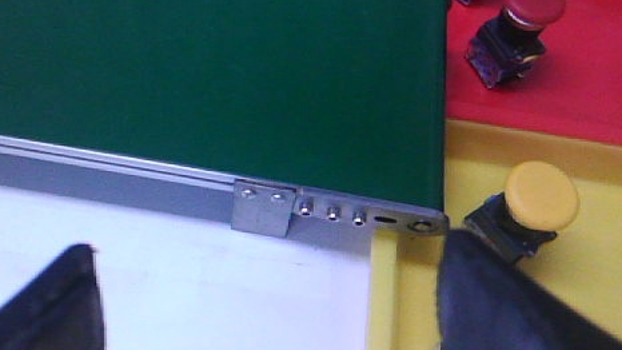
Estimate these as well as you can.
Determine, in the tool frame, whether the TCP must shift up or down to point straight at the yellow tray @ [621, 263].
For pointing at the yellow tray @ [621, 263], the required vertical shift in the gripper's own frame is down.
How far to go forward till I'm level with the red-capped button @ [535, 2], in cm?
Estimated 30.2cm.
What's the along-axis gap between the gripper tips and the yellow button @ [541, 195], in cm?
That'd be 20.4cm.
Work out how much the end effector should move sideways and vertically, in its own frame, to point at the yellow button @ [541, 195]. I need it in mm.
The gripper should go 138mm to the right and 90mm down.
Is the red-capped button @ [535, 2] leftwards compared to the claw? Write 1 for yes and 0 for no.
0
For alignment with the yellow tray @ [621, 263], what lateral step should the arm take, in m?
About 0.212m to the right, I think.
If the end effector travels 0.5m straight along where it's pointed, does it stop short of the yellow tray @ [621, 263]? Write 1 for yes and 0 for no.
0
